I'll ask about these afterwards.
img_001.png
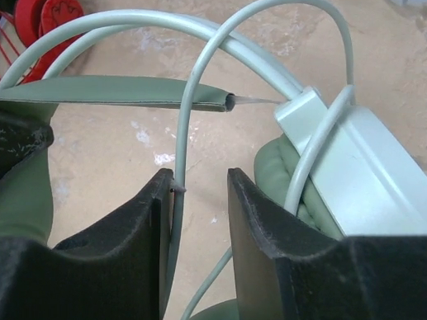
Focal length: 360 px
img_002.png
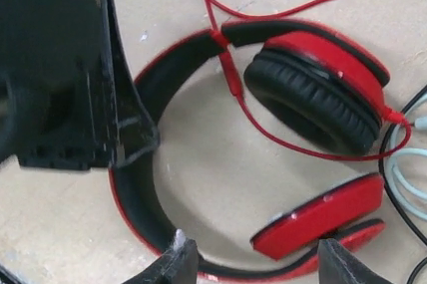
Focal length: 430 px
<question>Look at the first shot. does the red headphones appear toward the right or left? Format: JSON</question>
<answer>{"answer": "left"}</answer>
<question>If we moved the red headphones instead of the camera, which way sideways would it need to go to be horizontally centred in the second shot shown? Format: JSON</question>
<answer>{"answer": "left"}</answer>
